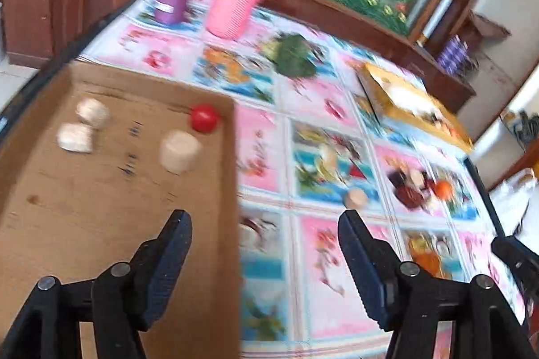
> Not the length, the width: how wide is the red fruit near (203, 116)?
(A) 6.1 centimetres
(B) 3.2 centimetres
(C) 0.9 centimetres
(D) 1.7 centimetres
B
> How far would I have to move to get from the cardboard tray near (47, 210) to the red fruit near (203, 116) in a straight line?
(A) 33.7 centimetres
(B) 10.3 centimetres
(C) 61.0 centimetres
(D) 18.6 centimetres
D
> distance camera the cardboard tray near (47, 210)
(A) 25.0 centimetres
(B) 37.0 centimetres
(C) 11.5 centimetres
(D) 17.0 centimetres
D
